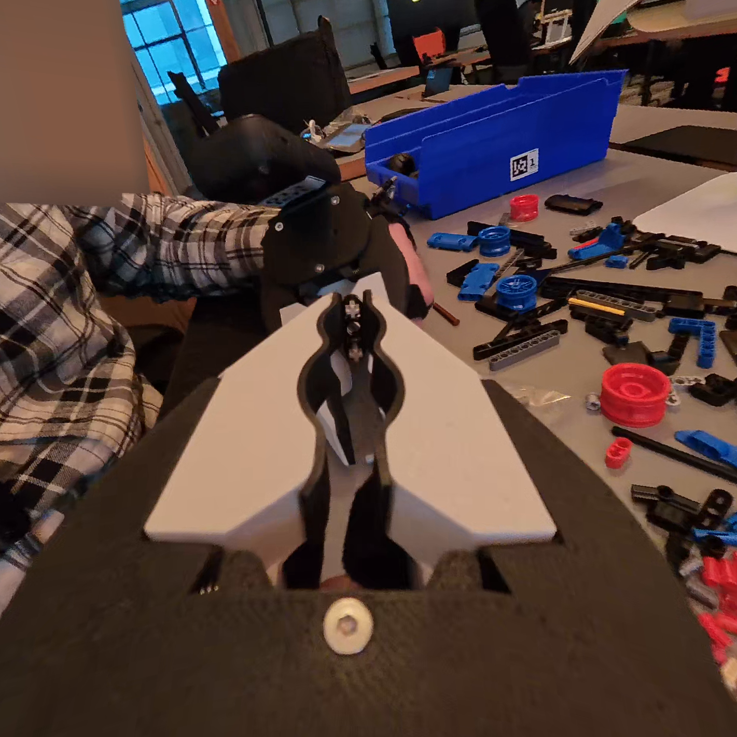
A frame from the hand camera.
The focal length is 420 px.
The wheel @ (635, 394) vs the bin @ (491, 141), which is nearer the lens? -> The wheel.
Could you estimate how far the point at (518, 28) is from the camera? -> Roughly 216.4cm.
What's the extra depth of the point at (200, 115) beyond the point at (356, 461)? -> Roughly 174.5cm.
So how far away from us is the point at (96, 305) in this picture? -> Roughly 32.3cm.
